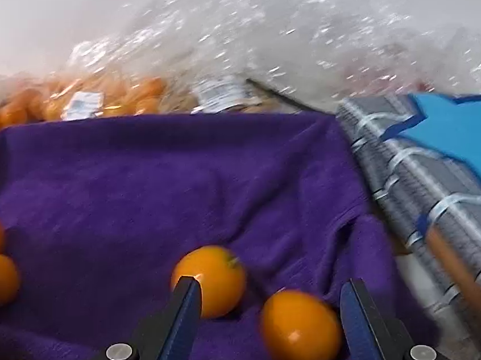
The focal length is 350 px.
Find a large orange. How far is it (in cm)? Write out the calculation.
Pixel: (215, 267)
Edges: (186, 254), (236, 304)
Span in pixels = √((236 - 186)² + (304 - 254)²) = 71 px
True span ≈ 3.3 cm
Depth = focal length · true span / span in pixels = 350 · 3.3 / 71 = 16.3 cm
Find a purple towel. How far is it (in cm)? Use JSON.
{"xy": [101, 206], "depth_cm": 23.3}
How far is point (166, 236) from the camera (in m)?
0.208
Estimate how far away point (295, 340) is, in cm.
13.0
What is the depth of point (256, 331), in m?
0.155
